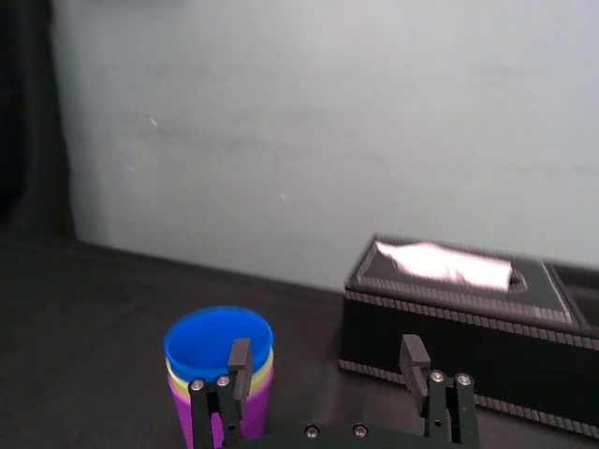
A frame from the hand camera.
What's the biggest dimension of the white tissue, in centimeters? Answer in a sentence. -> Taking its longest dimension, the white tissue measures about 11.3 cm.
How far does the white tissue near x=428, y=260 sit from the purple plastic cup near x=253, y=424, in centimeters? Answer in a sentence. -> The Euclidean distance from the purple plastic cup near x=253, y=424 to the white tissue near x=428, y=260 measures 20.7 cm.
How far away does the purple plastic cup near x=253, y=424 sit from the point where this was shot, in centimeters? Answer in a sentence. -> Seen from the camera, the purple plastic cup near x=253, y=424 lies at a depth of 22.3 cm.
